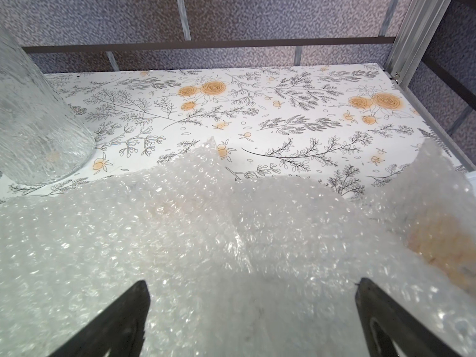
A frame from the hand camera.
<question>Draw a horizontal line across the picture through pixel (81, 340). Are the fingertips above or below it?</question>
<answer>Above</answer>
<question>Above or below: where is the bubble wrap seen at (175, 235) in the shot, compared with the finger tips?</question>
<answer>Above</answer>
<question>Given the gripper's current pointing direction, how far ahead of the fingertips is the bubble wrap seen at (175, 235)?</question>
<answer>About 7.6 cm</answer>
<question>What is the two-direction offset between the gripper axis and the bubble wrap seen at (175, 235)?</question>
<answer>6.6 cm left / 3.9 cm down</answer>
